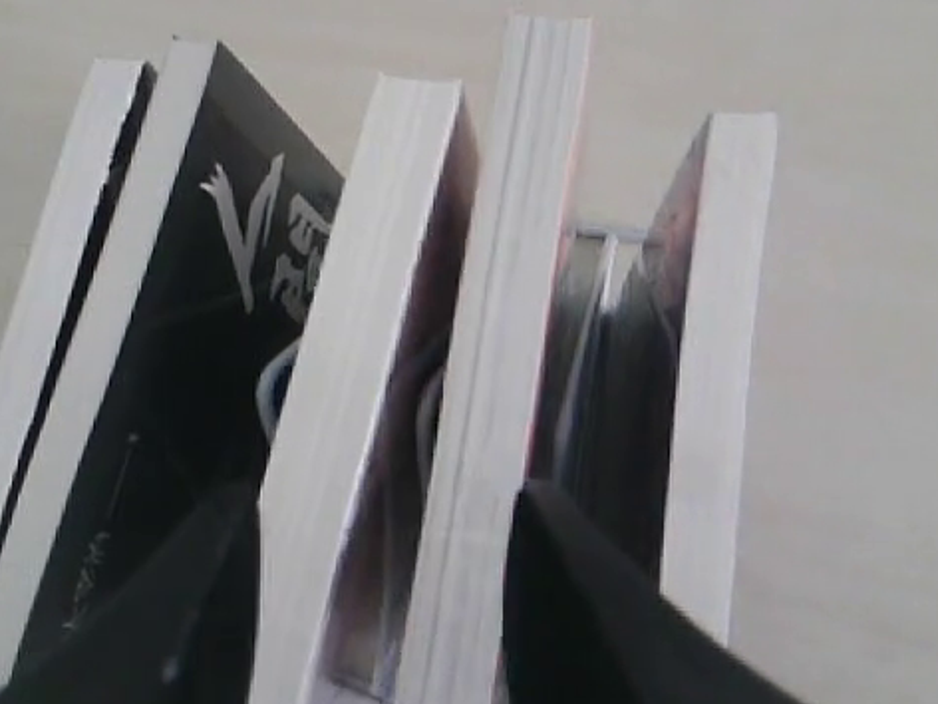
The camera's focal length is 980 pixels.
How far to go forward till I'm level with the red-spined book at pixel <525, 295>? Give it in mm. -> about 64 millimeters
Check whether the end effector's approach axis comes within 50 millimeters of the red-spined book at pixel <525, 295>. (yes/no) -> yes
